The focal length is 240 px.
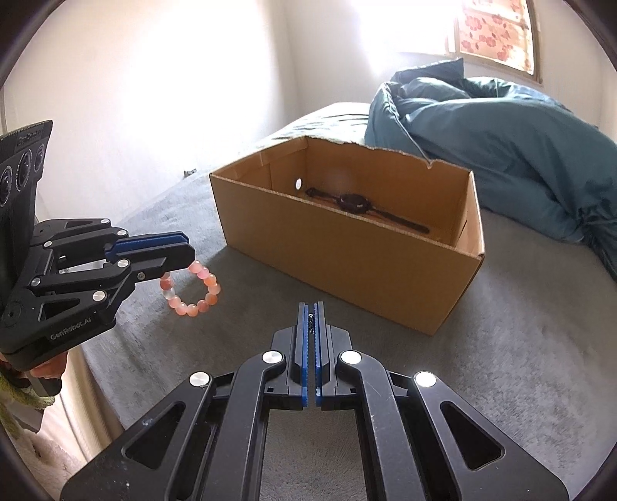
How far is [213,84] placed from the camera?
1105 mm

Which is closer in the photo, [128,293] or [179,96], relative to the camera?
[128,293]

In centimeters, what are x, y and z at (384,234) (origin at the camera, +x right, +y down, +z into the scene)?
(5.2, -1.4, 17.0)

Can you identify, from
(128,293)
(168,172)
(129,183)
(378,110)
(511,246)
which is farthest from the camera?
(168,172)

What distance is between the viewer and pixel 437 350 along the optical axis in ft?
0.641

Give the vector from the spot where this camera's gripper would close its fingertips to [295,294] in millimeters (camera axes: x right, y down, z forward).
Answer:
(-23, 8, 131)

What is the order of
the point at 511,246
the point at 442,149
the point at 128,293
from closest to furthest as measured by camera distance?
the point at 128,293
the point at 511,246
the point at 442,149

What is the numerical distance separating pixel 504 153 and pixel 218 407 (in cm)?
53.8

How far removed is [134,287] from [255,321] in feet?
0.469

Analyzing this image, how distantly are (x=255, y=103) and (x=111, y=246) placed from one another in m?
1.770

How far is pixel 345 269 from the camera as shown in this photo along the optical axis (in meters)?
0.218

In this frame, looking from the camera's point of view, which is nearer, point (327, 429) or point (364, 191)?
point (327, 429)

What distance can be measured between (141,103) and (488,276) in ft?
4.848

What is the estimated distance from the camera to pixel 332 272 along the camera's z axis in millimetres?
231

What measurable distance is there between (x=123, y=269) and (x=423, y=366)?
0.788 feet

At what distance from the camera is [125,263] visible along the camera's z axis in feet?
0.323

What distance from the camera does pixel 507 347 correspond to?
179 millimetres

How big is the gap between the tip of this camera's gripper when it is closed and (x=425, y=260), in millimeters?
94

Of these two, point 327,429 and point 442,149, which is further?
point 442,149

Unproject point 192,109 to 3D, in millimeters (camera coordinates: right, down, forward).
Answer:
(-721, -853, 1066)

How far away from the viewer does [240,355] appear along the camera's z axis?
0.201 m

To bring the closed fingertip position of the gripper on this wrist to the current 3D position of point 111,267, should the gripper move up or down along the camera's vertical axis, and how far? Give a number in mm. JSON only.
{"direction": "up", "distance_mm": 29}

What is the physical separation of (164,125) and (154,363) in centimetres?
130.4

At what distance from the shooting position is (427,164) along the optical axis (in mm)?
306

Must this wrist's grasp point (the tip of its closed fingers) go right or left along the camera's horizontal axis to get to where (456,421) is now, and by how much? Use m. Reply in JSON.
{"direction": "right", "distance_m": 0.043}

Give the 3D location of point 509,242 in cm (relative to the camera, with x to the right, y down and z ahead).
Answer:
(34.4, -2.1, 31.4)

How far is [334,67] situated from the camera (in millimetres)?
1490
